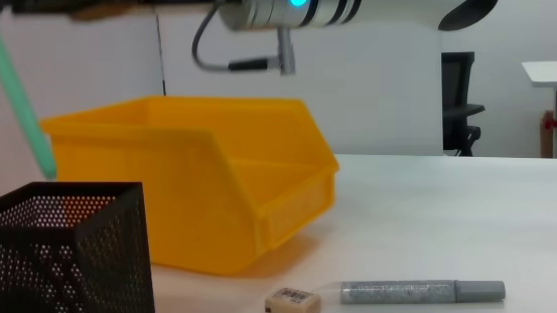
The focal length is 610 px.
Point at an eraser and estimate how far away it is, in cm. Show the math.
Position in the image: (292, 304)
Endpoints: (265, 300), (320, 311)
Span in the image = sqrt((320 - 265)^2 + (311 - 300)^2) = 56 px
Actual span: about 3.8 cm
Distance = focal length * actual span / span in the image = 610 * 3.8 / 56 = 41.4 cm
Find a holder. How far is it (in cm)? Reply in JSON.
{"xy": [67, 273], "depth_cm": 29.3}
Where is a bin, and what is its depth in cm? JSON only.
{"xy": [193, 171], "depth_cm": 45.4}
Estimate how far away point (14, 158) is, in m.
0.620
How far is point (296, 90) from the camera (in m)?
0.860
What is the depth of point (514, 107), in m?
2.633
